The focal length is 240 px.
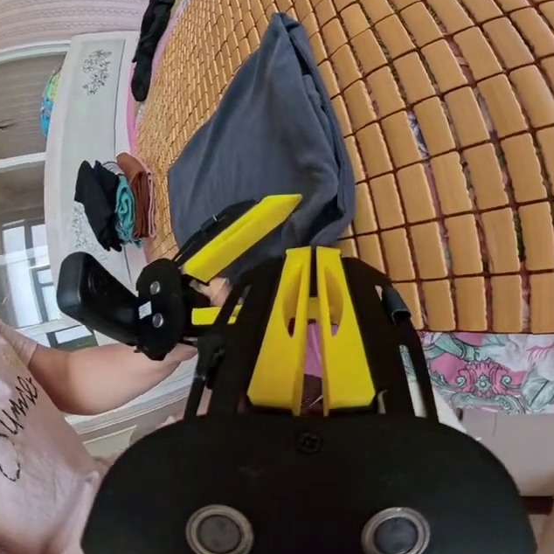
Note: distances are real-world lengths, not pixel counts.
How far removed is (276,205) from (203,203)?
21.4 cm

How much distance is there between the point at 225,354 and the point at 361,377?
1.60 inches

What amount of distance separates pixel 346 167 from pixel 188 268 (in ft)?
0.434

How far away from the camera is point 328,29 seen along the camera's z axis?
0.125m

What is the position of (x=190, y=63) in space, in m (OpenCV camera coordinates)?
(-0.180, -0.391, 0.339)

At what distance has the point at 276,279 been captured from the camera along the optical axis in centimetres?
9.8

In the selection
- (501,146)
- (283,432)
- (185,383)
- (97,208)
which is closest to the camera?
(283,432)

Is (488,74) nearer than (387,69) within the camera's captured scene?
Yes

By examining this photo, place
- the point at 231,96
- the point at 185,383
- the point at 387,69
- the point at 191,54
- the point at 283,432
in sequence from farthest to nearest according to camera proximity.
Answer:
the point at 185,383, the point at 191,54, the point at 231,96, the point at 387,69, the point at 283,432

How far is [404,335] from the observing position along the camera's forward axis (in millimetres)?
72

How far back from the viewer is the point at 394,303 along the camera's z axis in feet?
0.261

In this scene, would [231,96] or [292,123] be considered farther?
[231,96]

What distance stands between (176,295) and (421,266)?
16.4 cm

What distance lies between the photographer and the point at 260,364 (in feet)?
0.229

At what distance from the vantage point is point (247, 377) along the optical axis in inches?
2.64

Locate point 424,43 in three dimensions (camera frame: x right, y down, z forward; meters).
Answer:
(0.082, -0.135, 0.082)

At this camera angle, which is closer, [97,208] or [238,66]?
[238,66]

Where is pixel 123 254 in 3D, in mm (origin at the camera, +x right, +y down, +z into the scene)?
(-711, -85, 1019)

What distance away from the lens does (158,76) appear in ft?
1.737

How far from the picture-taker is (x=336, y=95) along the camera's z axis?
14.2cm

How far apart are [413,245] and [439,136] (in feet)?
0.217

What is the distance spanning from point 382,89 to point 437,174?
0.217ft

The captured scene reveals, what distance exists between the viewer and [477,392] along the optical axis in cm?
12.0
